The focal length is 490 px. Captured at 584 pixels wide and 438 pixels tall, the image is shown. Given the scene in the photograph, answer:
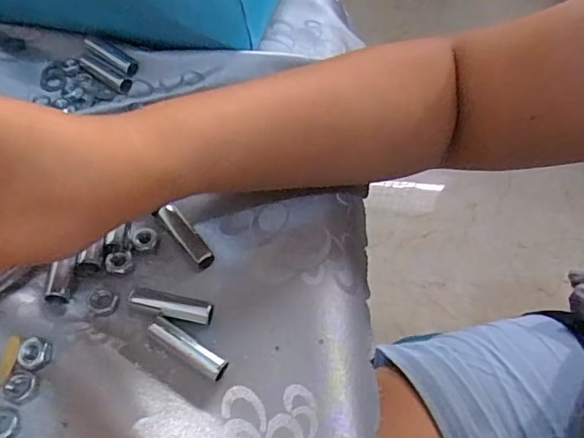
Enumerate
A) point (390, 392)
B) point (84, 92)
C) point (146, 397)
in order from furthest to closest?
1. point (390, 392)
2. point (84, 92)
3. point (146, 397)

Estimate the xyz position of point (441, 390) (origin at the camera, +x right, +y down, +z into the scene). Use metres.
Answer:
(0.099, 0.115, 0.332)

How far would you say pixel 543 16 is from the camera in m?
0.28

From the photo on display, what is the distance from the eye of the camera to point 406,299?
3.665 feet

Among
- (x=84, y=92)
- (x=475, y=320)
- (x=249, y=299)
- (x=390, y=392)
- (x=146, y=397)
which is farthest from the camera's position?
(x=475, y=320)

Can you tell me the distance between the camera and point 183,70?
321mm

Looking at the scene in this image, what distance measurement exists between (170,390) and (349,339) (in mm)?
87

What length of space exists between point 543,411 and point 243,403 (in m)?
0.23

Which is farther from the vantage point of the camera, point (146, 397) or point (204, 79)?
point (204, 79)

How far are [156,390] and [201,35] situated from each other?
0.22 m

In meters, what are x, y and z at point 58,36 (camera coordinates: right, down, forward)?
(-0.163, -0.127, 0.335)

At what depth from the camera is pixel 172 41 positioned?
32.5cm

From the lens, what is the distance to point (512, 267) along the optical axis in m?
1.19

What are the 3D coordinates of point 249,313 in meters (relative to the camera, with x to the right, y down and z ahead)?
(-0.021, 0.046, 0.238)

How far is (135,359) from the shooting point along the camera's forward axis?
219 mm

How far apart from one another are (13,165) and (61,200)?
0.061 ft

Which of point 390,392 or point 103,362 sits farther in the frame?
point 390,392

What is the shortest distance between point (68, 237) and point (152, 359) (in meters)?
0.08

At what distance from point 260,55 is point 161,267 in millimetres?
162

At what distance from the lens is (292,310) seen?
0.788 feet

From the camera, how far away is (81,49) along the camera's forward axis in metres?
0.32

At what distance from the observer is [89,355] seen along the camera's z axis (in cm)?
21.4

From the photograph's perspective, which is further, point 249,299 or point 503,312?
point 503,312
